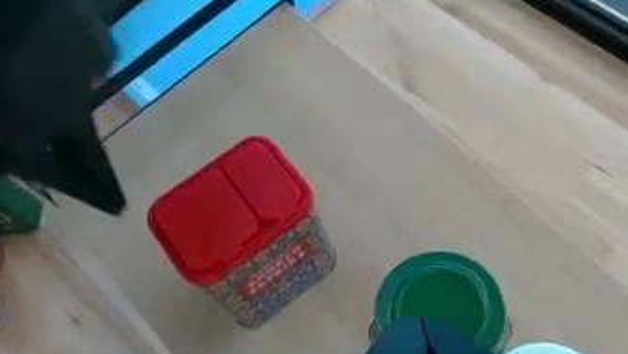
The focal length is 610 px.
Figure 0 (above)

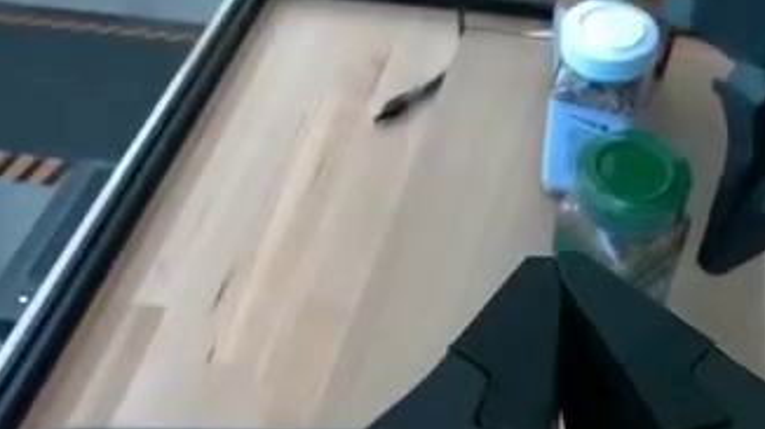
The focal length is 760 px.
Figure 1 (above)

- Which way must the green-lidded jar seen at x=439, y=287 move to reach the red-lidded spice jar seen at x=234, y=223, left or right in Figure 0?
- left
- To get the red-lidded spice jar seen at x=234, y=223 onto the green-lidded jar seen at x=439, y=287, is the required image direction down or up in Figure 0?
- down
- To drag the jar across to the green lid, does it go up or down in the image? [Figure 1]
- down
